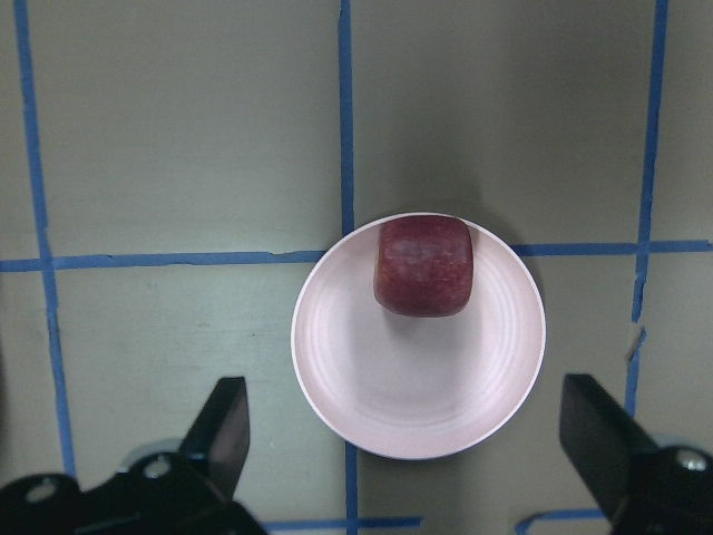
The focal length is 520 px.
Prompt: does the camera sit more than 21 cm from the surface at x=247, y=240
Yes or no?
Response: Yes.

Prompt: how far away is the surface at x=502, y=109 from the surface at x=247, y=240
I need it in cm. A rough figure will do.
Response: 22 cm.

Prompt: Give me the depth of the surface at x=686, y=305. I need it in cm. A rough figure will do.
Response: 43 cm.

Prompt: Not the pixel distance, the real one: how far is the surface at x=193, y=153 from the surface at x=614, y=484? I need it in cm. A rough figure will do.
Response: 37 cm.

Prompt: how far away is the surface at x=502, y=109 from the camera in this shot
I need it in cm. A rough figure will do.
Response: 40 cm.

Prompt: What's the range from the camera to the surface at x=193, y=153? I need it in cm. A rough figure will do.
Response: 40 cm.

Prompt: The surface at x=614, y=484 further away than the surface at x=325, y=408? Yes or no?
Response: No.

